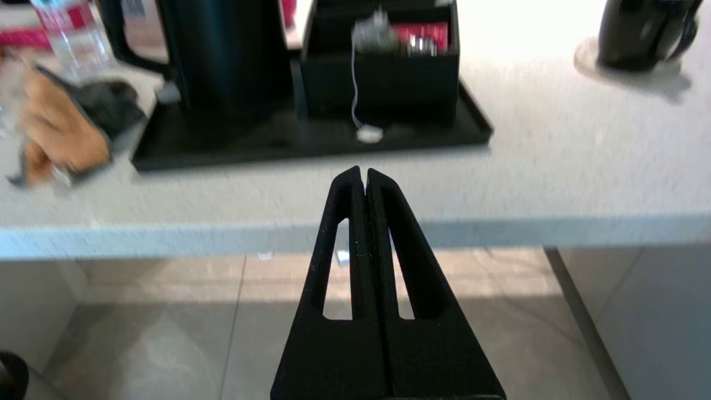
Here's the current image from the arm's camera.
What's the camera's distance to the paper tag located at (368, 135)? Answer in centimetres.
46.1
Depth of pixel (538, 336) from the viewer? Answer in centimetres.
123.5
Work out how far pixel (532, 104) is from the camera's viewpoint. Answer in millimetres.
489
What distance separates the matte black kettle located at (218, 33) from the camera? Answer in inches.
17.0
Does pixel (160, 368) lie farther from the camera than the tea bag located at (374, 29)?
Yes.
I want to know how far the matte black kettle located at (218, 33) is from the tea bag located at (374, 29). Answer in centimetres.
15.7
